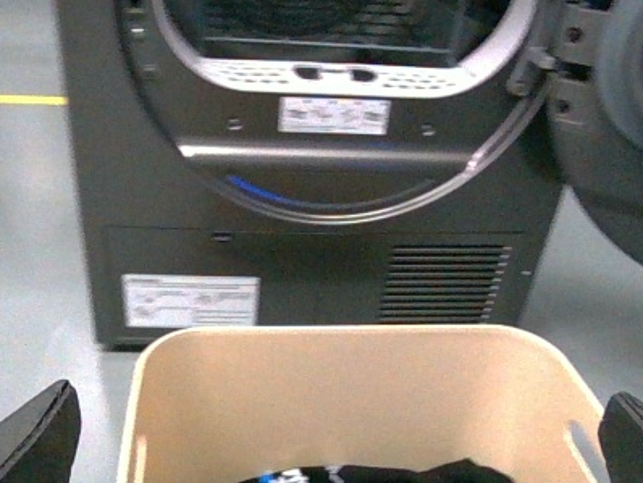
In this photo, of pixel x=414, y=175 and pixel x=535, y=385, the more distant one is pixel x=414, y=175.
Between pixel x=37, y=449 and pixel x=94, y=239, the lens is nearest to pixel x=37, y=449.
Pixel x=128, y=126 lies at roughly 74.4 cm from the camera.
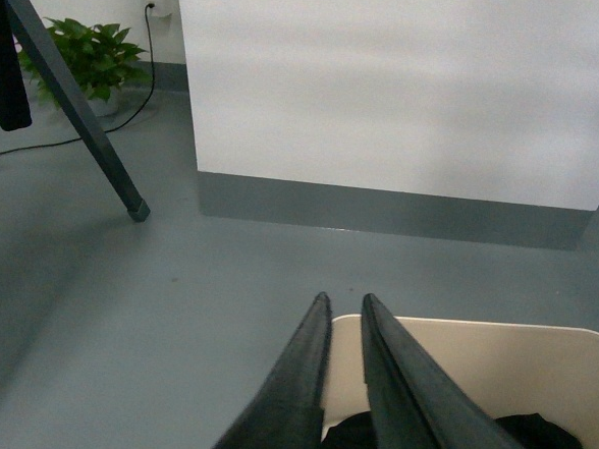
In this photo, of pixel x=561, y=244 and pixel x=42, y=355, the more distant one is pixel x=561, y=244.
Between pixel x=329, y=235 and pixel x=447, y=379, the lens is nearest to pixel x=447, y=379.
Pixel x=204, y=210 lies at roughly 100.5 cm from the camera.
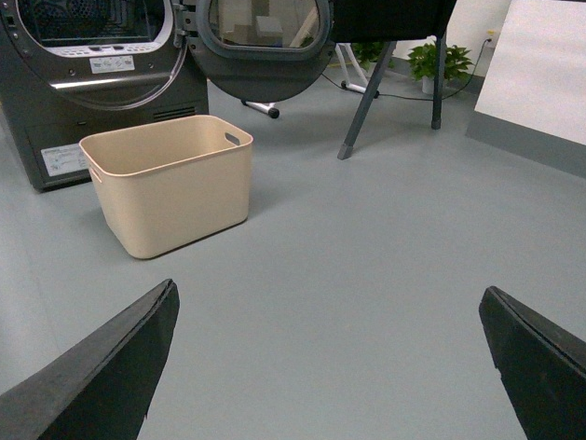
In this photo, of pixel x=189, y=237 and pixel x=173, y=41, the more distant one is pixel x=173, y=41.
Between pixel x=146, y=335 and pixel x=28, y=29, the lens is nearest to pixel x=146, y=335.
Pixel x=184, y=249 lies at roughly 95.9 cm from the camera.
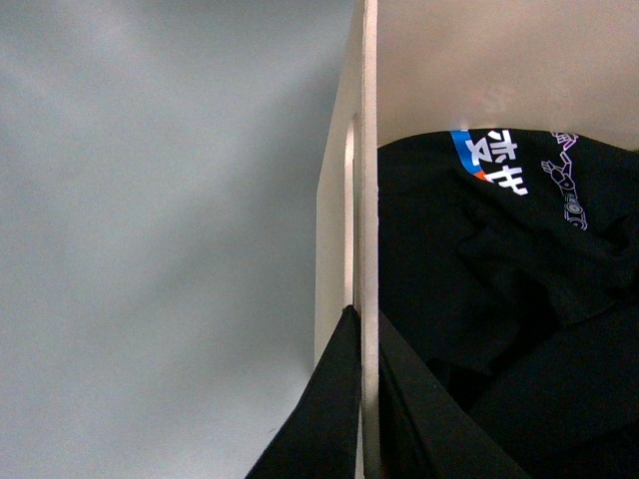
In this photo, of pixel x=478, y=404 and pixel x=218, y=286, the more distant one is pixel x=218, y=286.
Between pixel x=92, y=181 and pixel x=508, y=198, the lens is nearest to pixel x=508, y=198.
Pixel x=533, y=78 lies at roughly 22.9 cm from the camera.
